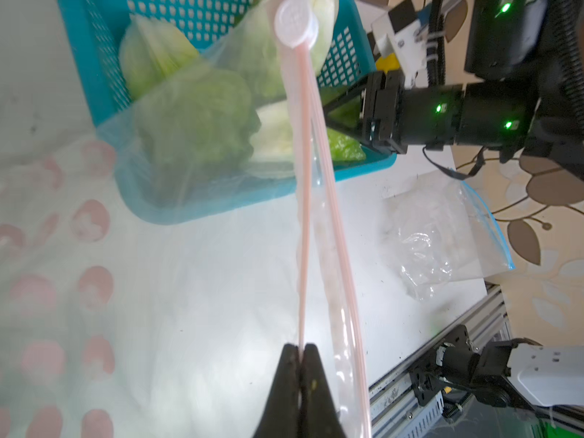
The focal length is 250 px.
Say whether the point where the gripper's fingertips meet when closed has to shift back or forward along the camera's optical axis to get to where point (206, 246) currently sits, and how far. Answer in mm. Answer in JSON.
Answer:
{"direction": "forward", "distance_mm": 223}

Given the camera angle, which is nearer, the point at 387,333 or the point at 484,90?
the point at 484,90

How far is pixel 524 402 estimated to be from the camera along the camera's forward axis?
1.110 feet

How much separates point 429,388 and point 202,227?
0.49 m

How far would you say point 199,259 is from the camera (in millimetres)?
313

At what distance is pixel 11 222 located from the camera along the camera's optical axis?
0.24 metres

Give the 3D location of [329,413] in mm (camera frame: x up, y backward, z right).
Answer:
(-47, -62, 10)

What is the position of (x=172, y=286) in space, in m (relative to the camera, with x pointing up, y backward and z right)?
(-0.075, -0.295, -0.141)

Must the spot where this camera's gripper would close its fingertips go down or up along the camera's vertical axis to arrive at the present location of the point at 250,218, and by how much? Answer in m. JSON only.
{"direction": "up", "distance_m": 0.050}

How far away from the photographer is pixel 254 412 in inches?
12.52

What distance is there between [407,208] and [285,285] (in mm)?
318

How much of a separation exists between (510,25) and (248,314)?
381 mm

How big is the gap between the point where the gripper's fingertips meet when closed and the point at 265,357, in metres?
0.27

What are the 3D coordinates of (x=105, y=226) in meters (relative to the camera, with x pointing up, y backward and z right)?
(-0.008, -0.272, -0.202)

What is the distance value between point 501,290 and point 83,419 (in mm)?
878

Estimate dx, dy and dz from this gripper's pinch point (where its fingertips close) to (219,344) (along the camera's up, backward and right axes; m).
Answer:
(-0.097, -0.215, -0.094)

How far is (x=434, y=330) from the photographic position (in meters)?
0.50

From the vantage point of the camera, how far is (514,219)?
1.973ft

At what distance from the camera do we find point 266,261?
35.3 cm

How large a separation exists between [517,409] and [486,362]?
0.06 meters

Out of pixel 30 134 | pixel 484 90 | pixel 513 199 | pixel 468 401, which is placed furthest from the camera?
pixel 513 199

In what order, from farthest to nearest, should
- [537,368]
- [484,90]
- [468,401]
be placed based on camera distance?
[468,401] → [537,368] → [484,90]

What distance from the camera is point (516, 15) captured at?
0.597 ft

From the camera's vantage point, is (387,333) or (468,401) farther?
(468,401)

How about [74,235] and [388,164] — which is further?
[388,164]

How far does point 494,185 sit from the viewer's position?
0.62 m

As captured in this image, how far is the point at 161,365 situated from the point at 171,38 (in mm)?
337
